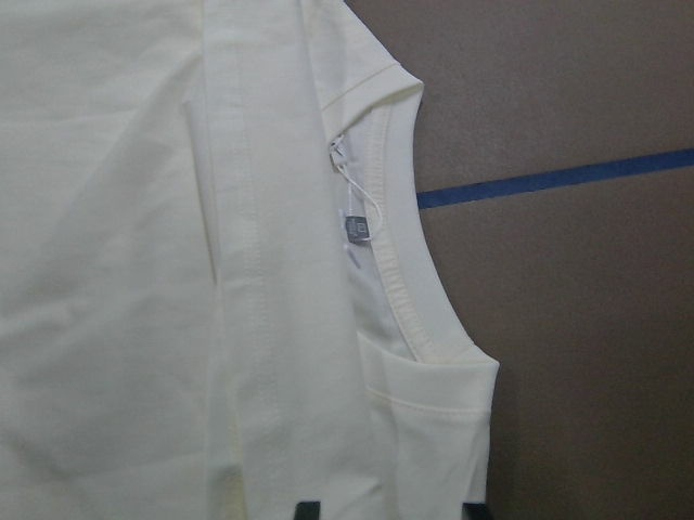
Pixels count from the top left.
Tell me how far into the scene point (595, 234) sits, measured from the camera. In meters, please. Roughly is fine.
0.26 m or so.
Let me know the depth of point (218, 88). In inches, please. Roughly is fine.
Depth: 12 in.
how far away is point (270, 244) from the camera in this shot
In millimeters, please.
255 mm from the camera.
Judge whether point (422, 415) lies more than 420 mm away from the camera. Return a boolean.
False
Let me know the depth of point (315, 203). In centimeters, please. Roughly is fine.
The camera is 27 cm from point (315, 203).
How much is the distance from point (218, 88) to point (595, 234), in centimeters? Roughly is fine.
About 22 cm.
